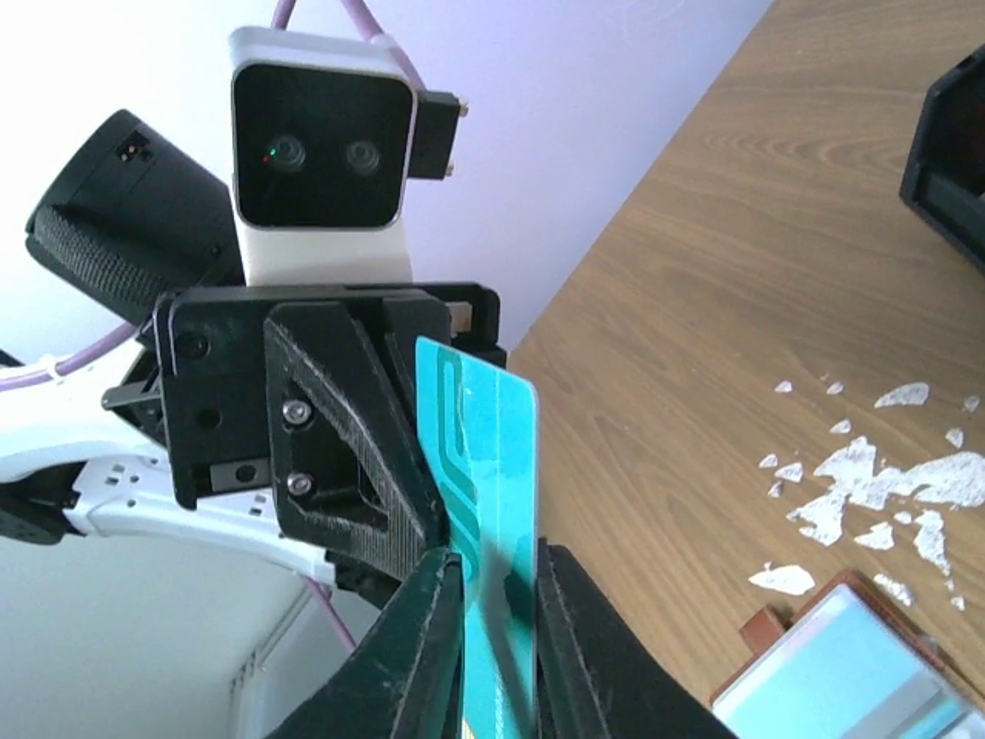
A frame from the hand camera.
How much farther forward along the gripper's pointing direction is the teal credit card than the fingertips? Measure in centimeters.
About 1.2cm.
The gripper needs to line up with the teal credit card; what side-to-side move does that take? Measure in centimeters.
Left 0.3cm.
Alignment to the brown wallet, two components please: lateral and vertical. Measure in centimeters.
Right 13.9cm / down 19.0cm.
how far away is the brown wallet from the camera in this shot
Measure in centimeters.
About 31.4cm.
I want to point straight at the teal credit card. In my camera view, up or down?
Up.
